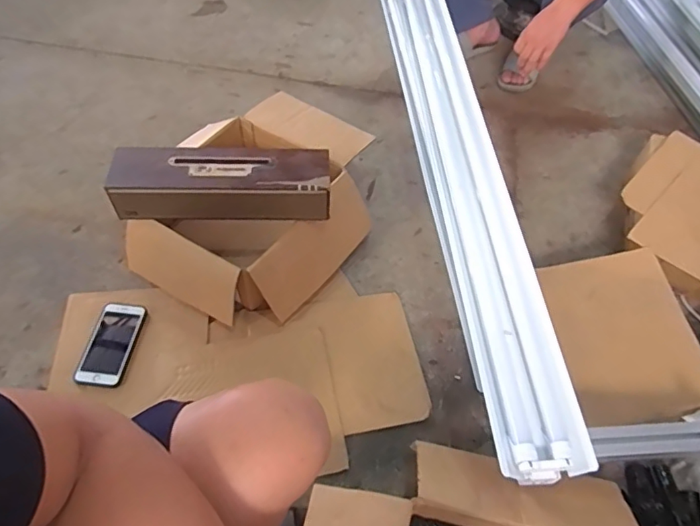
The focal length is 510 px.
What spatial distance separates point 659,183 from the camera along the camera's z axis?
40.90 inches

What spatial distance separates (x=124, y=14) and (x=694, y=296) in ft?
5.60

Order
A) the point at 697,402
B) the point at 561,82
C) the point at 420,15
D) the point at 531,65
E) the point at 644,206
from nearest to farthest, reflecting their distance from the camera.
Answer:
1. the point at 697,402
2. the point at 644,206
3. the point at 531,65
4. the point at 420,15
5. the point at 561,82

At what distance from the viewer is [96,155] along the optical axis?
4.003 ft

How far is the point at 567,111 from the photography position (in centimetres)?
138.4

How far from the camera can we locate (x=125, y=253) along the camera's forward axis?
1.00 meters

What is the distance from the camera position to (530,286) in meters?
0.82

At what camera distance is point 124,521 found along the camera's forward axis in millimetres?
318

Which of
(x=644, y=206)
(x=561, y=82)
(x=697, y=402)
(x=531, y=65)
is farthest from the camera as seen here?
(x=561, y=82)

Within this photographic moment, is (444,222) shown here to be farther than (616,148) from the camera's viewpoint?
No

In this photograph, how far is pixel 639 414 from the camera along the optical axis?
83.0 cm

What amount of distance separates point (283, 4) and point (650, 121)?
1.13m

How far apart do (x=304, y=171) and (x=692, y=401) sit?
0.74 m

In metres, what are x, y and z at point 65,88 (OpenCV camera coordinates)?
(-0.743, -0.454, 1.325)

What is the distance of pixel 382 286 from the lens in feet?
3.30

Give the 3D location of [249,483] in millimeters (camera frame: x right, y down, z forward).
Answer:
(-76, 166, 383)

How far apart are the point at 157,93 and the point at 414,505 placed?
1165 mm

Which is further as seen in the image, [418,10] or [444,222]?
[418,10]

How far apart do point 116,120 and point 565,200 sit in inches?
44.00

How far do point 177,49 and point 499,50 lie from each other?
962 millimetres

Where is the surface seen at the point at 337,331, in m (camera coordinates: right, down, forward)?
(-0.023, 0.128, 0.946)

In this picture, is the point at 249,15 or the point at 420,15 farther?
the point at 249,15

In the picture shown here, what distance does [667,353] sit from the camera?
2.814ft
